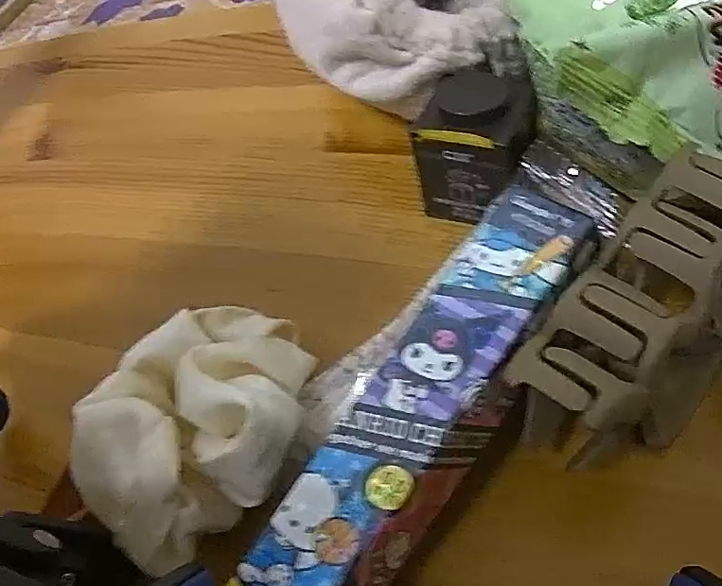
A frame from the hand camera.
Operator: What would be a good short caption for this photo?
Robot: Hair accessories and packages on a wooden table
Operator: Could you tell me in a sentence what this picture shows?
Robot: A wooden table holds a cream scrunchie, a long box with cartoon characters, a brown claw hair clip, a dark carton with a round cap, and some soft and green items at the back.
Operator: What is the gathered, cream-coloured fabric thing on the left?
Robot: It looks like a hair scrunchie.
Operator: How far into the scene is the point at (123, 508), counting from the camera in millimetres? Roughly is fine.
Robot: 159 millimeters
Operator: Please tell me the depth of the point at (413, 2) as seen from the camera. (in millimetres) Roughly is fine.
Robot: 220 millimeters
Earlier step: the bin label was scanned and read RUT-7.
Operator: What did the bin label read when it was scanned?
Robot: RUT-7
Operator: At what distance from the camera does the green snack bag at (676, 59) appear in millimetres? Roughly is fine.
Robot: 162 millimeters
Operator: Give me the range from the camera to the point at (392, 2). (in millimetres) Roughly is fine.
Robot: 218 millimeters
